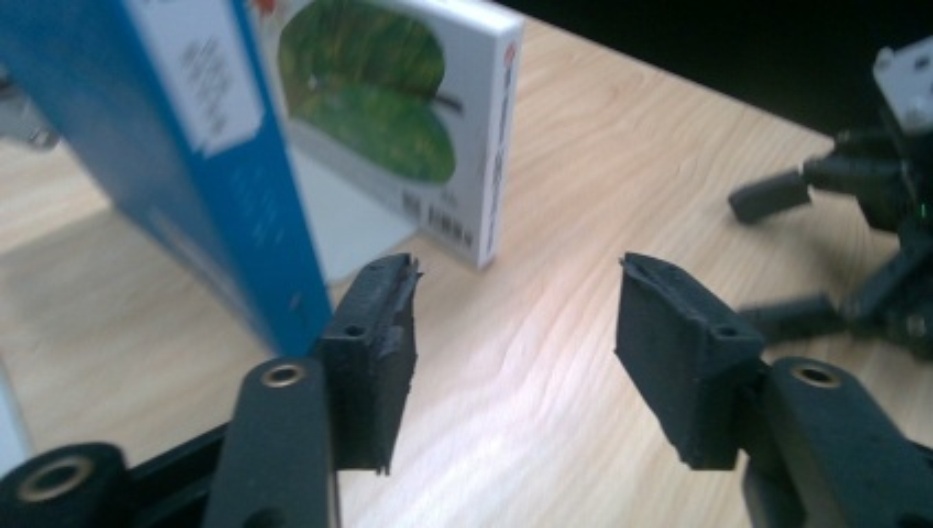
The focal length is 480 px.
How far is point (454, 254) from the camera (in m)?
0.270
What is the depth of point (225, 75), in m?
0.117
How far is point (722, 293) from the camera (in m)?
0.264
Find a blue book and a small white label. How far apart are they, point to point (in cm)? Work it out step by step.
Blue book: pixel (137, 71), depth ≈ 10.6 cm
Small white label: pixel (190, 34), depth ≈ 10.6 cm
Difference in the image plane ≈ 1.4 cm
Depth difference = 10.6 − 10.6 = 0.0 cm
Total distance = √(difference in the image plane² + depth difference²) = √(1.4² + 0.0²) = 1.4 cm
